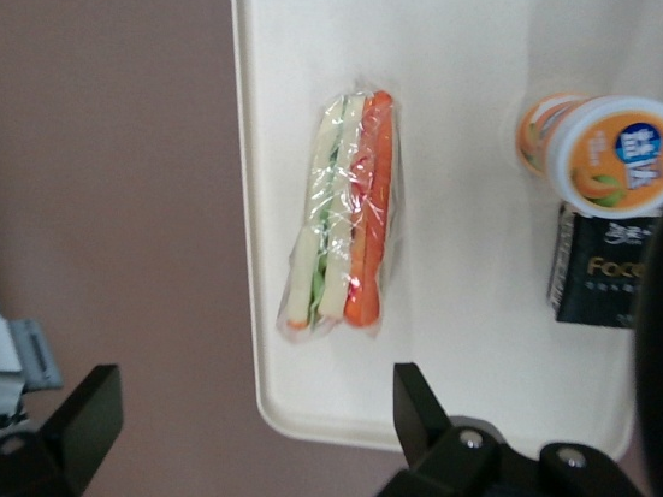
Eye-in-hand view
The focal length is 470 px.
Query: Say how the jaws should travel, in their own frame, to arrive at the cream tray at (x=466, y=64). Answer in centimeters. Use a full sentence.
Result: It's 11.5 centimeters right, 12.3 centimeters up and 14.0 centimeters forward in the gripper's frame.
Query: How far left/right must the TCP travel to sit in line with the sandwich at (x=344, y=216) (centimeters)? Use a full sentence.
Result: To line the gripper up with the sandwich at (x=344, y=216), it needs to move 3.9 centimeters right.
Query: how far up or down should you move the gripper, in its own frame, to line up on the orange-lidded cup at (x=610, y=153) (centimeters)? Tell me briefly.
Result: Move the gripper 7.1 centimeters up.
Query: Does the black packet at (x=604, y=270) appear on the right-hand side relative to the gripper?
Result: Yep
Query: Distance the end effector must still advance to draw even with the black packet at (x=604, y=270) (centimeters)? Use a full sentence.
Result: The black packet at (x=604, y=270) lies ahead of the gripper tips, along the gripper axis, by 11.3 centimeters.
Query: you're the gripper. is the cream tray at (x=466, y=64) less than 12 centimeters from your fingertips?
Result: Nope
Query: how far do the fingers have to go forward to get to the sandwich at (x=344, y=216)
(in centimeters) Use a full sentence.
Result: The gripper's remaining advance to be level with the sandwich at (x=344, y=216) is 10.5 centimeters.
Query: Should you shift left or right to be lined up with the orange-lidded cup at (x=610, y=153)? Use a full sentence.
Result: For alignment with the orange-lidded cup at (x=610, y=153), the direction of travel is right.
